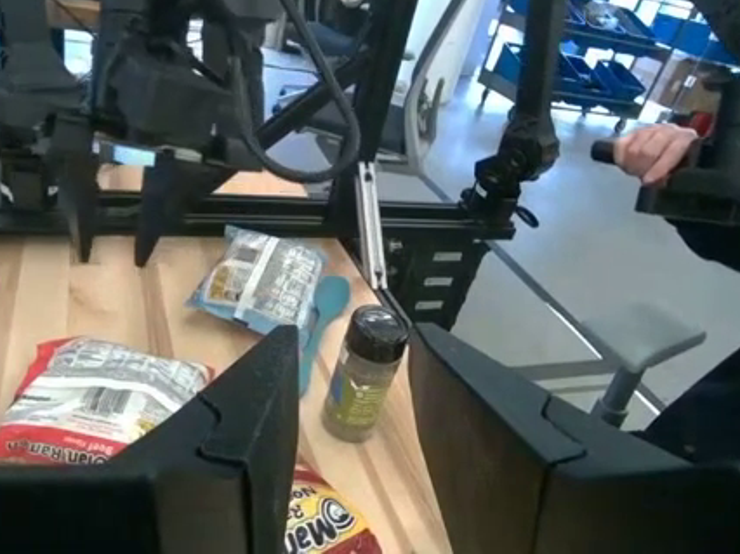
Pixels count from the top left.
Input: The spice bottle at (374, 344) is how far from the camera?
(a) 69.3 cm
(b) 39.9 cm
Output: b
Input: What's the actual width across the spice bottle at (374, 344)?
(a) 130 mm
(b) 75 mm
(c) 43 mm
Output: c
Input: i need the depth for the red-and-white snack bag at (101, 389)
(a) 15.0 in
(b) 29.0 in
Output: a
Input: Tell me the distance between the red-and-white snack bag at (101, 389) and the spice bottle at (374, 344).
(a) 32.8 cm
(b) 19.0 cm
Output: b
